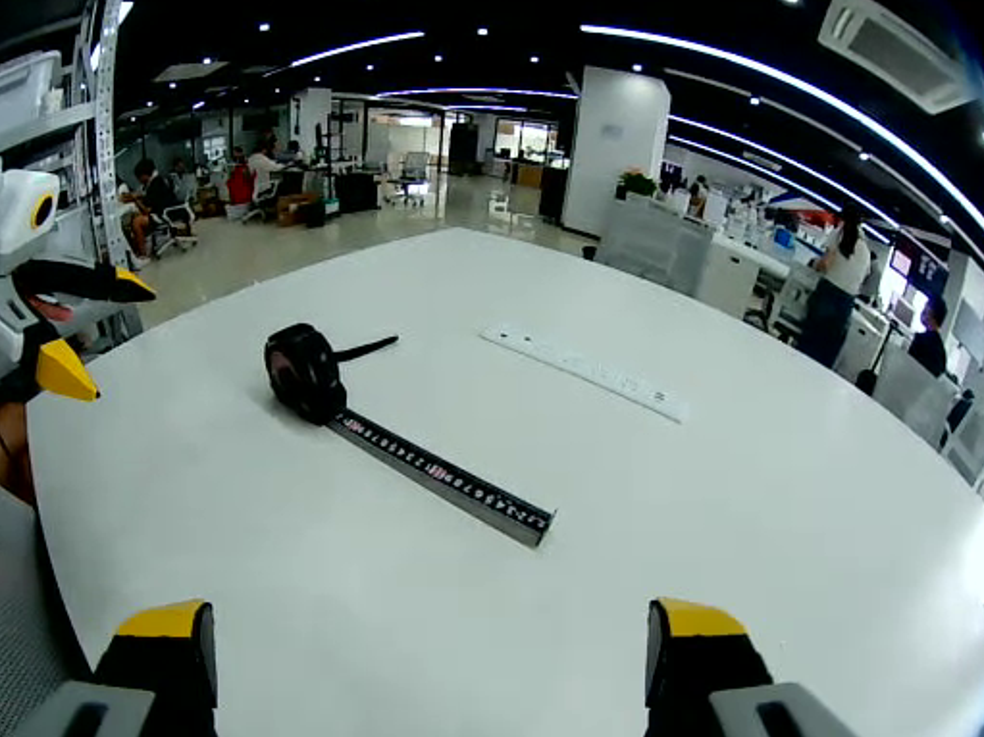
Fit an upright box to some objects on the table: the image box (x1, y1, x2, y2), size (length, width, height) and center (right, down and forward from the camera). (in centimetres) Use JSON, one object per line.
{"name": "black tape measure", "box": [264, 323, 553, 546], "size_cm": [29.8, 7.3, 8.0], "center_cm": [-7.7, 3.8, 34.0]}

